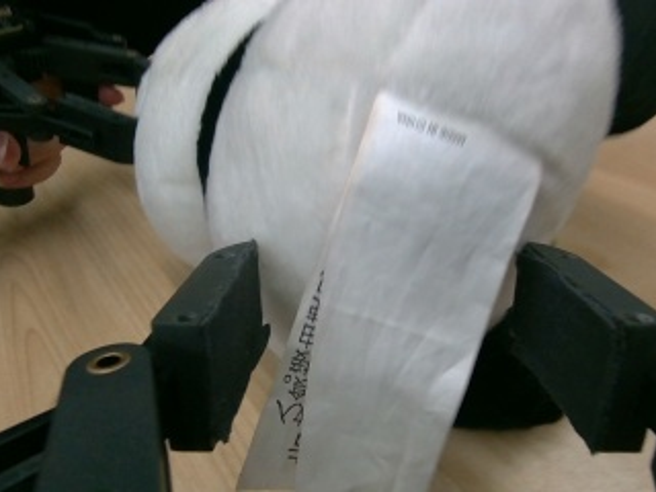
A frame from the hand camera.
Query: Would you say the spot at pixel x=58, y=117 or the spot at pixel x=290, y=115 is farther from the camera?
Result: the spot at pixel x=58, y=117
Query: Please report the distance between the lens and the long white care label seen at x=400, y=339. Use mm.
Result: 101 mm
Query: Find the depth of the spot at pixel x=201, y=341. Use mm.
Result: 70 mm
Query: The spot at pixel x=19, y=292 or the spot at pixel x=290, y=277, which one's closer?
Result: the spot at pixel x=290, y=277
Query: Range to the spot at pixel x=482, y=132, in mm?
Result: 95 mm
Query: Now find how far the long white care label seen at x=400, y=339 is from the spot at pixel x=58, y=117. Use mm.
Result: 192 mm
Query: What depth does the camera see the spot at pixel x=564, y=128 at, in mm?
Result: 96 mm
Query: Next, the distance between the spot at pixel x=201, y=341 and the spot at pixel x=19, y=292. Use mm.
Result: 281 mm
